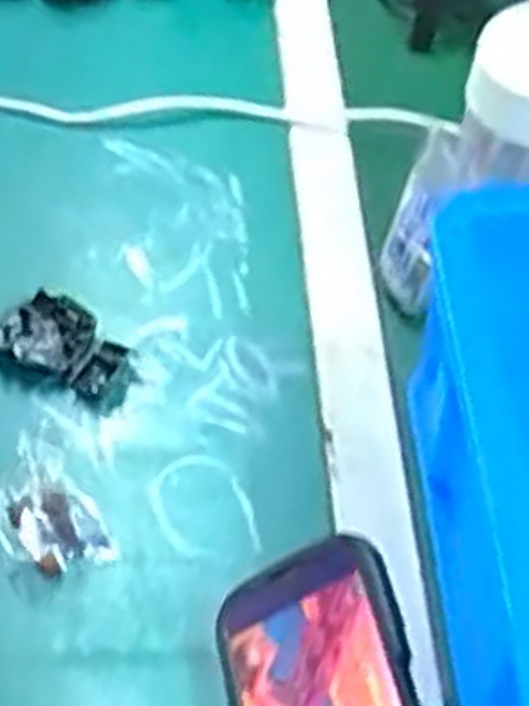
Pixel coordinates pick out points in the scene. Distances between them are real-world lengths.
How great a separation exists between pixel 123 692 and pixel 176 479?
12.4cm

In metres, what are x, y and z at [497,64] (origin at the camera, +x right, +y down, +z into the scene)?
(0.110, -0.137, 0.580)

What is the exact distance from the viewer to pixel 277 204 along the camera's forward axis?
0.74 m

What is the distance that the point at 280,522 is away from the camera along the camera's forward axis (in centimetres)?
57.4

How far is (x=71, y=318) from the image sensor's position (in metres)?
0.65

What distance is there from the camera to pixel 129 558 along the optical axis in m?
0.55

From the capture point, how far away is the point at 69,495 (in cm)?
56.8

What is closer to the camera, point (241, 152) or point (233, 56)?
point (241, 152)

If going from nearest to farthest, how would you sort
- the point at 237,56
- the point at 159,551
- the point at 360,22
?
the point at 159,551
the point at 237,56
the point at 360,22

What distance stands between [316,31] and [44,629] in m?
0.51

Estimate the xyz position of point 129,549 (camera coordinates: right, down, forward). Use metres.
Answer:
(-0.068, 0.099, 0.555)

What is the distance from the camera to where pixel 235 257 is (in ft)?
2.31

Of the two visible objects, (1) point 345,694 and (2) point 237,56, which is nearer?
(1) point 345,694

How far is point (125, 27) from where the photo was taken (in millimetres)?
911

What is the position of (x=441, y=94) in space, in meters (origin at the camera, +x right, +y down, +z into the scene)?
(0.132, -0.193, 0.907)

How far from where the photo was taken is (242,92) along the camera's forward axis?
0.82 metres

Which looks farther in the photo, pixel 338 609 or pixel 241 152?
pixel 241 152

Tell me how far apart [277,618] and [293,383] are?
180 mm

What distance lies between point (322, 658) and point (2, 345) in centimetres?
28.1

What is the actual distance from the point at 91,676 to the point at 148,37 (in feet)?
1.84

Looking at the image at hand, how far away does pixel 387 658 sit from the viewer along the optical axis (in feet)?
1.47

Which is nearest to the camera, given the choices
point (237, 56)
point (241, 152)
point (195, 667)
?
point (195, 667)

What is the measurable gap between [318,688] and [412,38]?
1.967ft
